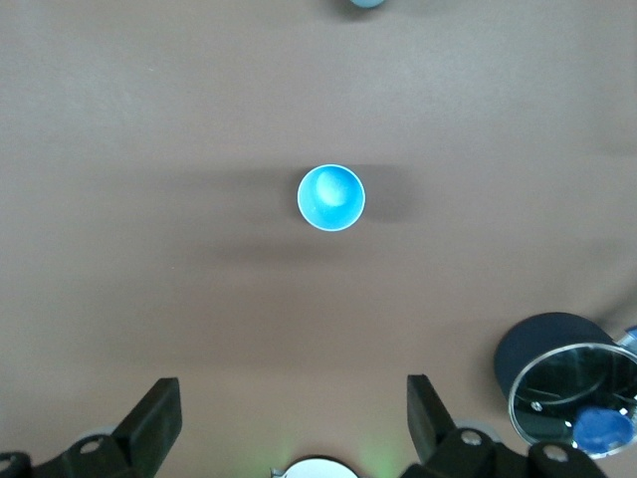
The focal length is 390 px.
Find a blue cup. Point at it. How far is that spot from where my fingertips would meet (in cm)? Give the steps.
Where the fingertips would meet: pixel (295, 380), depth ≈ 16.4 cm
Blue cup: pixel (330, 198), depth ≈ 49.8 cm
Forward = object depth − fingertip depth = 49.8 − 16.4 = 33.4 cm
Right of the fingertips ≈ 2.4 cm
Down from the fingertips ≈ -11.4 cm
Distance = √(forward² + right² + down²) = √(33.4² + 2.4² + (-11.4)²) = 35.4 cm
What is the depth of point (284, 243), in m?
0.54
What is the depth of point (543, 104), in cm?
44.3
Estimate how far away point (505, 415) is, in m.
0.58
